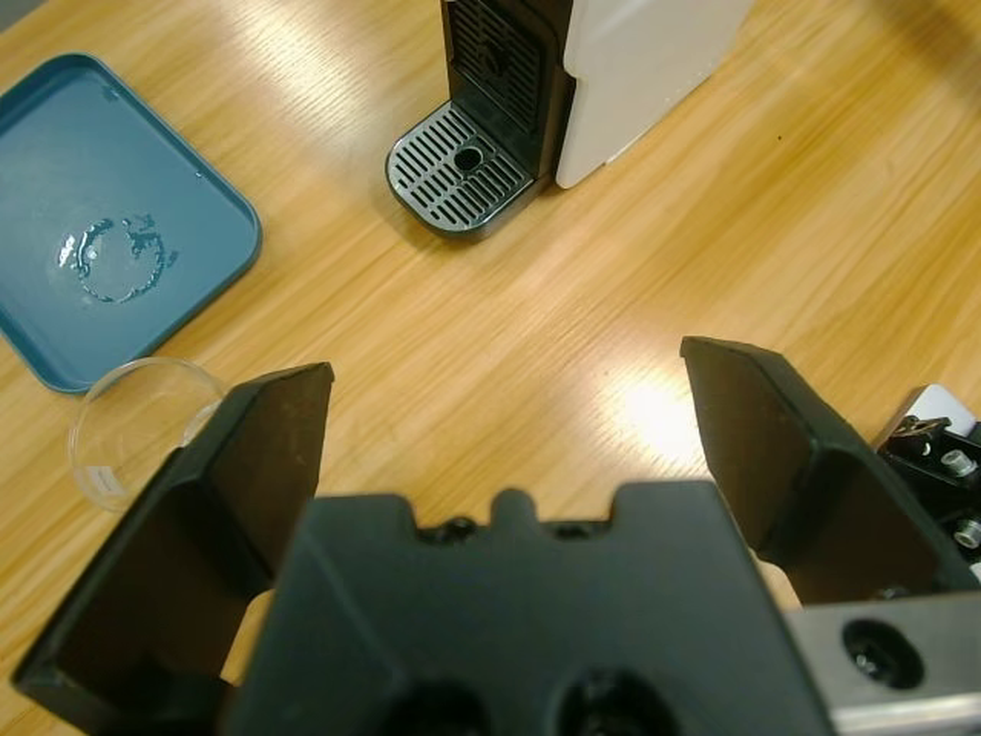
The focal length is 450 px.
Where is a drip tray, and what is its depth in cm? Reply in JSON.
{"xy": [451, 175], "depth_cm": 30.1}
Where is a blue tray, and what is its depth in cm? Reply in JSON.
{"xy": [124, 233], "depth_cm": 30.5}
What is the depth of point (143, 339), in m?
0.29
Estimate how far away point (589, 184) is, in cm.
33.3
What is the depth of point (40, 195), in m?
0.31
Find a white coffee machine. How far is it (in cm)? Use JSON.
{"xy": [560, 83], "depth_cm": 23.2}
